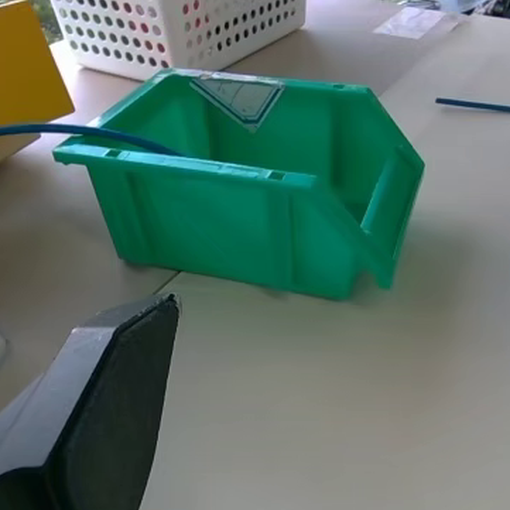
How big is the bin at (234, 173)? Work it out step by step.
Real size ≈ 19.2 cm
Opposite edges: (61, 145), (413, 203)
Size in the image = √((413 − 61)² + (203 − 145)²) = 357 px
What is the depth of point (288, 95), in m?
0.334
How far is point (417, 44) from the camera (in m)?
0.612
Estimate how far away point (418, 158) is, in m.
0.336
